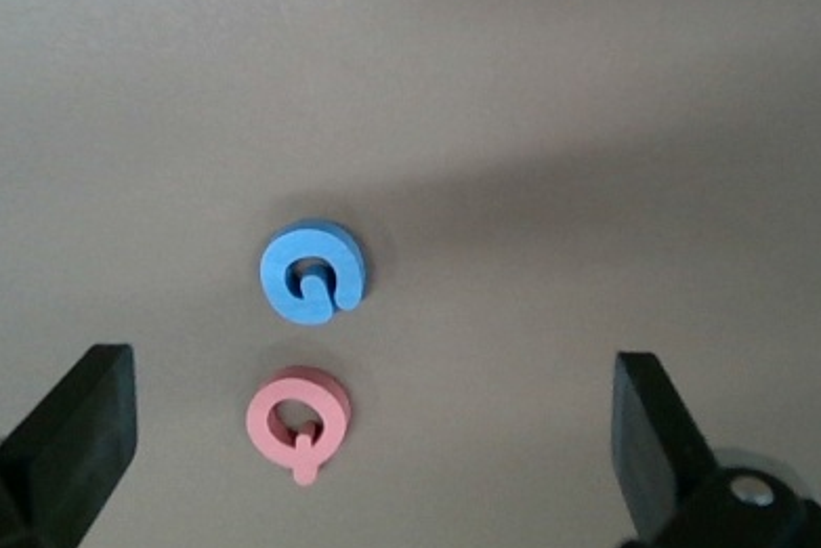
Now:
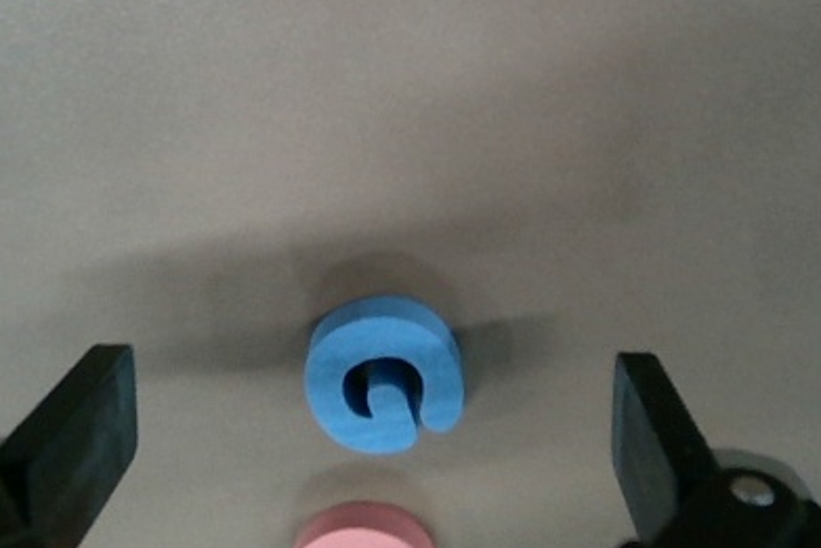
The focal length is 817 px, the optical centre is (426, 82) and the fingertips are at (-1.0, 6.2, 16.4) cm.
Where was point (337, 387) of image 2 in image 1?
[281, 275]
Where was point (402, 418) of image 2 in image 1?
[323, 300]
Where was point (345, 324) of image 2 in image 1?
[286, 233]
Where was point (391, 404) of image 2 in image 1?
[316, 289]
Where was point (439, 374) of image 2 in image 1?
[346, 270]
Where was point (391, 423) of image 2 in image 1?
[316, 302]
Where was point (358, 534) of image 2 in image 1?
[293, 382]
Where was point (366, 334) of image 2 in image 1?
[301, 241]
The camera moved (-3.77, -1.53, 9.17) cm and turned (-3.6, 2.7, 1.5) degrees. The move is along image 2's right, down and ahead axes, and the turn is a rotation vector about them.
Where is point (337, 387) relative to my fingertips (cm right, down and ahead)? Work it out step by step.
Same point in image 1: (281, 275)
Lens distortion: small
Without the rotation = (281, 275) rotated by (3.6, -2.7, -1.5) degrees = (248, 227)
Disparity in y = 227 - 387 = -160 px
Pixels from centre = 227 - 82 = 145 px
Depth = (focal length · move down - pixels from centre · move ahead) / disparity = (817 · (-1.53) - 145 · 9.17) / (-160) = (-1250.01 - 1329.65) / (-160) = -2579.66 / (-160) = 16.1 cm
Right of the camera = (x - centre x) · depth / focal length = (337 - 426) · 16.1 / 817 = -1.8 cm
Down from the camera = (y - centre y) · depth / focal length = (387 - 82) · 16.1 / 817 = 6.0 cm
Offset = (right, down, depth) - fingertips = (-1.8, 6.0, 16.1) - (-1.0, 6.2, 16.4) = (-0.8, -0.2, -0.3) cm
If I closed now, would that point be between the fingertips? yes
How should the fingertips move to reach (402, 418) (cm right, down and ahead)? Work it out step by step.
Same point in image 1: (323, 300)
Lens distortion: small
Without the rotation = (323, 300) rotated by (3.6, -2.7, -1.5) degrees = (290, 250)
Disparity in y = 250 - 418 = -168 px
Pixels from centre = 250 - 82 = 168 px
Depth = (focal length · move down - pixels from centre · move ahead) / disparity = (817 · (-1.53) - 168 · 9.17) / (-168) = (-1250.01 - 1540.56) / (-168) = -2790.57 / (-168) = 16.6 cm
Right of the camera = (x - centre x) · depth / focal length = (402 - 426) · 16.6 / 817 = -0.5 cm
Down from the camera = (y - centre y) · depth / focal length = (418 - 82) · 16.6 / 817 = 6.8 cm
Offset = (right, down, depth) - fingertips = (-0.5, 6.8, 16.6) - (-1.0, 6.2, 16.4) = (0.5, 0.6, 0.2) cm
If I closed now, would that point be between the fingertips? yes
